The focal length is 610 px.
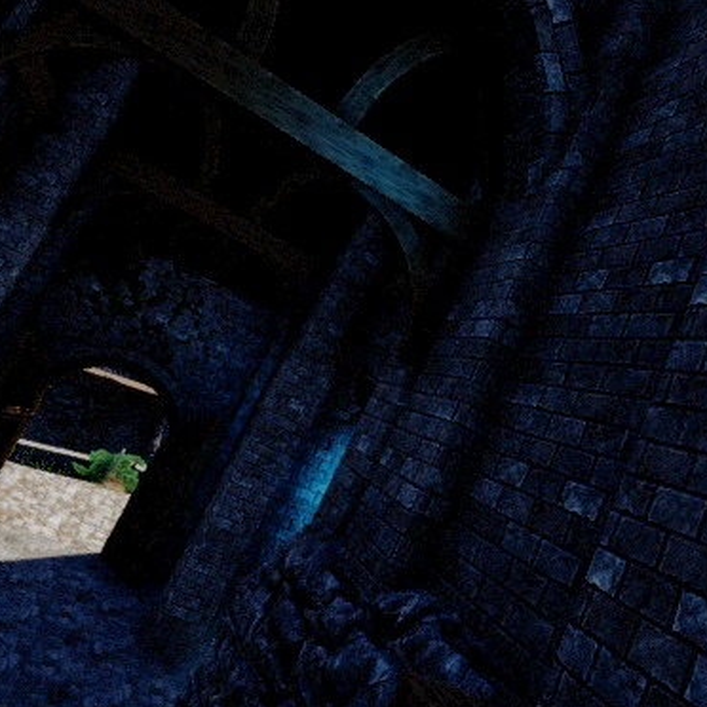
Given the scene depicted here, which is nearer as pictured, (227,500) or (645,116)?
(645,116)

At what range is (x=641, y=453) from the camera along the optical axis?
9.50 ft

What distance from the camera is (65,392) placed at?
32.8 m

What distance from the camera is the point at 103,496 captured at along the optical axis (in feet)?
57.2

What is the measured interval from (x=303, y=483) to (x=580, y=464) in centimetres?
813

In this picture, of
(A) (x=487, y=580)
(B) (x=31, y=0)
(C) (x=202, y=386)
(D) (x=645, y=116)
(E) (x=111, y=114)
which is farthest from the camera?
(C) (x=202, y=386)

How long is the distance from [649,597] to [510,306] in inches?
109

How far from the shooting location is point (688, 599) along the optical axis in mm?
2364

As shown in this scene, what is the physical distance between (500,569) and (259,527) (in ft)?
25.6

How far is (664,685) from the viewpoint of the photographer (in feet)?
7.59

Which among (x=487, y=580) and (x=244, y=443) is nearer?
(x=487, y=580)

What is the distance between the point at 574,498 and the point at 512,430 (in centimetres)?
95

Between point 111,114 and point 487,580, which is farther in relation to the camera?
point 111,114

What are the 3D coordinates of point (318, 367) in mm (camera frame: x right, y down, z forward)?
(-567, 224, 10995)

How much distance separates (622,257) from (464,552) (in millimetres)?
2394

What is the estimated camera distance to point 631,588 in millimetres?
2626

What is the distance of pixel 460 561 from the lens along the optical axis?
434cm

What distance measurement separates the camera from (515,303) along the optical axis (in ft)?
16.2

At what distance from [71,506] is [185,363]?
16.4 ft

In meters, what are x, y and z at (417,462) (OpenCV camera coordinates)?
(0.54, 0.87, 4.96)

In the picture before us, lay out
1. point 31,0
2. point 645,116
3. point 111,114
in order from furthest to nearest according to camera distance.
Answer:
point 111,114 > point 31,0 > point 645,116

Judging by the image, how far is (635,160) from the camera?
459 cm

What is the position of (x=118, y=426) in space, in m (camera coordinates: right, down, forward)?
(-13.10, 4.03, 36.48)
